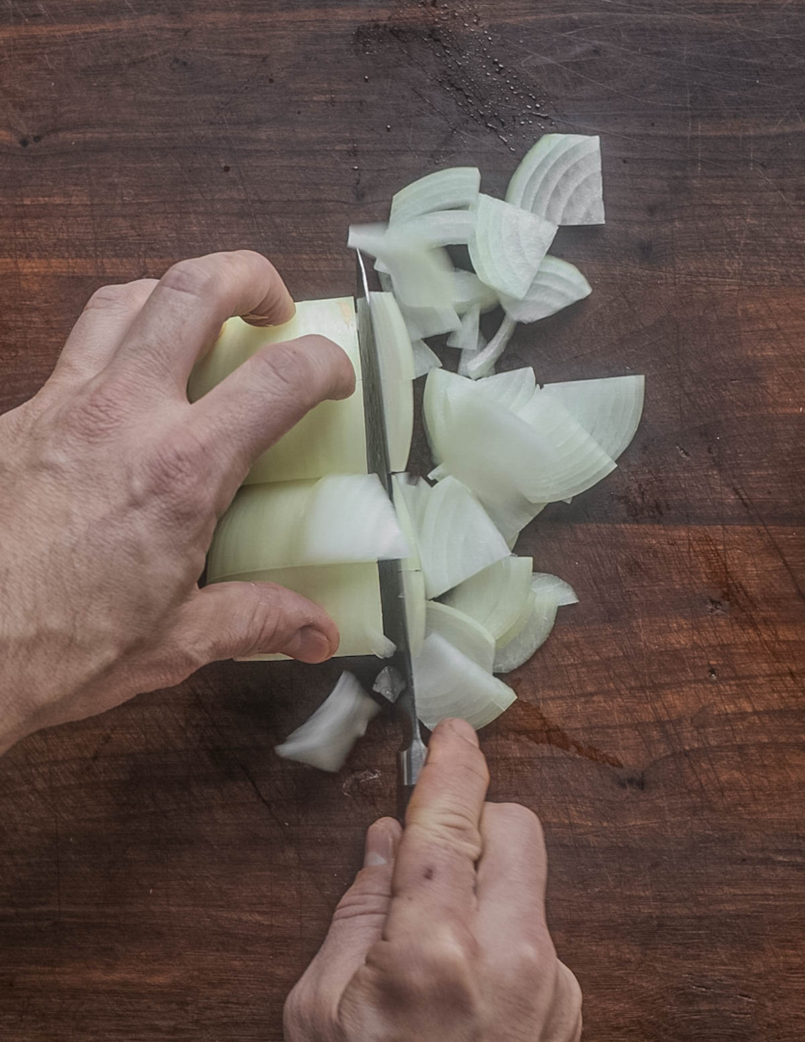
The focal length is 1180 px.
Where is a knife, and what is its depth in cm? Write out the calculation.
Location: (388, 567)
Opposite edges: (359, 250), (401, 817)
Apparent span = √((401 - 359)² + (817 - 250)²) = 569 px
Actual span ≈ 20.0 cm
Depth = focal length · actual span / apparent span = 1180 · 20.0 / 569 = 41.5 cm
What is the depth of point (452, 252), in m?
0.455
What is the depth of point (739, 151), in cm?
45.6
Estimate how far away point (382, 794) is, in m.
0.443
